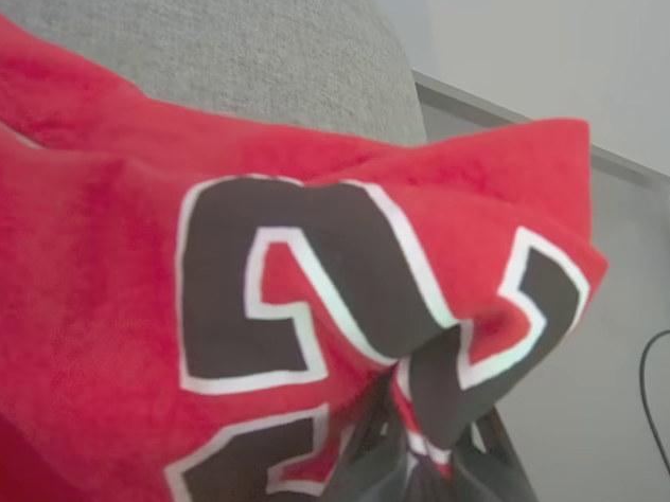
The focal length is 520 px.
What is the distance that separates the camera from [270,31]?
0.27 metres

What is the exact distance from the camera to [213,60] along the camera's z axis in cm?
24.0

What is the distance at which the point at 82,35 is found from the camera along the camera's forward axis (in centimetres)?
21.2

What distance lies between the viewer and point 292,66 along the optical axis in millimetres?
265

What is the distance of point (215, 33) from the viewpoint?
0.810 ft
